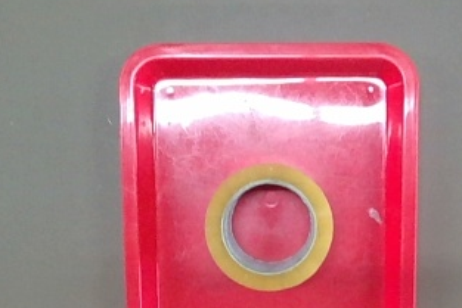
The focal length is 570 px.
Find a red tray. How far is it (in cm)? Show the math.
Position in the image: (270, 154)
Edges: (124, 226), (415, 226)
Span in the image = 415 - 124 = 291 px
Physical span ~ 26.2 cm
Depth = focal length * physical span / span in the image = 570 * 26.2 / 291 = 51.3 cm
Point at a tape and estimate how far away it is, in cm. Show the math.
Position in the image: (251, 271)
Edges: (205, 227), (332, 227)
Span in the image = 332 - 205 = 127 px
Physical span ~ 11.0 cm
Depth = focal length * physical span / span in the image = 570 * 11.0 / 127 = 49.4 cm
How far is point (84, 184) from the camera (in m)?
0.540
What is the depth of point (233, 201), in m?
0.493
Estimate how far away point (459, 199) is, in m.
0.542
